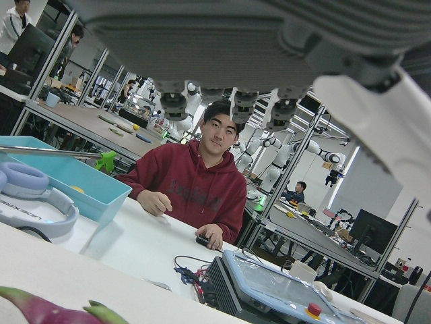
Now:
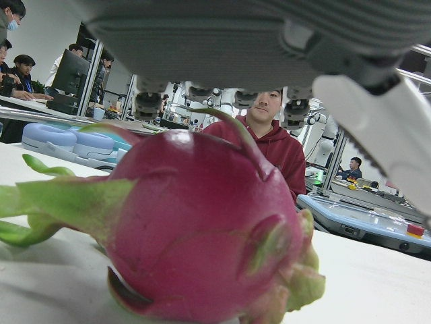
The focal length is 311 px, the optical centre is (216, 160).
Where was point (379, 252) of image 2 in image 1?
out of view
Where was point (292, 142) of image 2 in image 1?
[238, 176]
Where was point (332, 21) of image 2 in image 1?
on the gripper
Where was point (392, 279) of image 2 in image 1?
out of view
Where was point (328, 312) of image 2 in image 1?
out of view
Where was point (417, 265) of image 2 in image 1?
out of view
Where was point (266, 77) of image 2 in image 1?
on the gripper
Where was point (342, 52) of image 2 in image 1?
on the gripper
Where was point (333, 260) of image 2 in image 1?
out of view
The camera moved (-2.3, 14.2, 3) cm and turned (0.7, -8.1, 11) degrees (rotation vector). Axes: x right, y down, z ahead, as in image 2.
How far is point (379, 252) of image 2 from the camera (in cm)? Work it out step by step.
Same point in image 1: out of view, so can't triangulate
Depth ≈ 46.5 cm
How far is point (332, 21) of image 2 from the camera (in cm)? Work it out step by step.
Same point in image 1: it moves with the camera, so can't triangulate
Depth ≈ 6.9 cm
